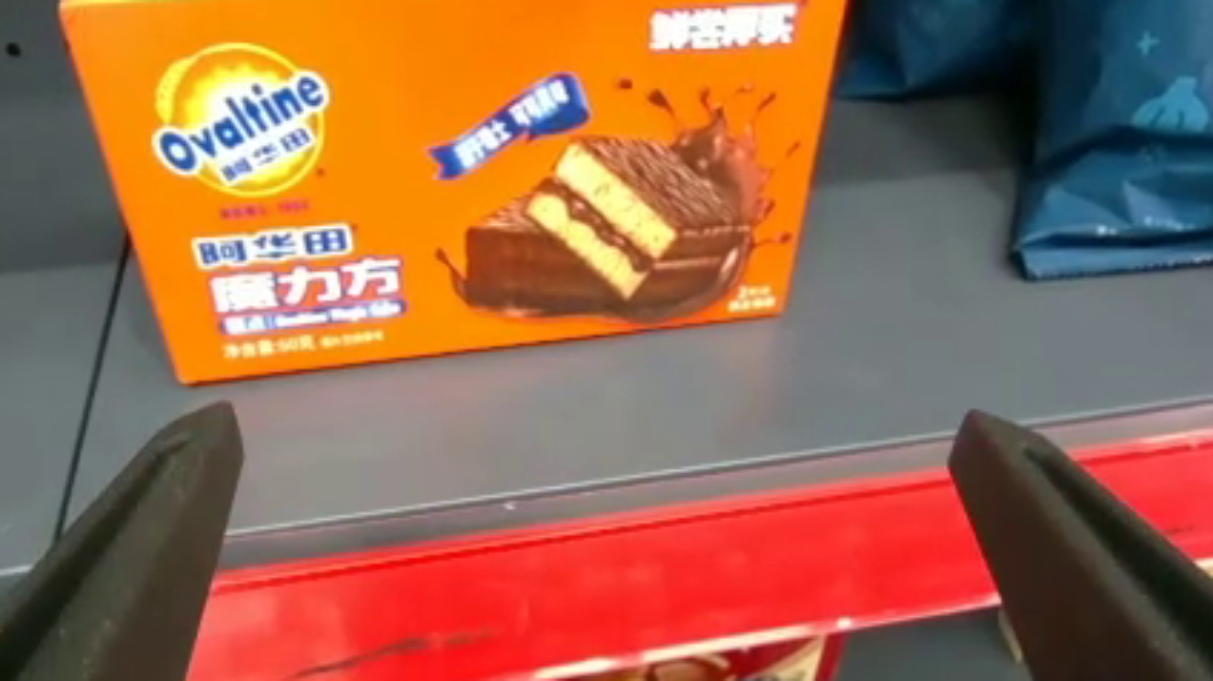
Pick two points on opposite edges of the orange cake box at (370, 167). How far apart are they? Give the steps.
Actual span ≈ 17.5 cm
Endpoints: (110, 167), (811, 167)
Span in the image = 811 - 110 = 701 px
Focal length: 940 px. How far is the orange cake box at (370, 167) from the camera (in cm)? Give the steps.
Distance from the camera = focal length × actual span / span in the image = 940 × 17.5 / 701 = 23.5 cm
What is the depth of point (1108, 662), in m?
0.09
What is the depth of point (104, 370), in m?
0.27
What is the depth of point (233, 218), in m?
0.23
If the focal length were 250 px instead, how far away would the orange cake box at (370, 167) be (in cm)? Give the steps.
Distance from the camera = focal length × actual span / span in the image = 250 × 17.5 / 701 = 6.2 cm
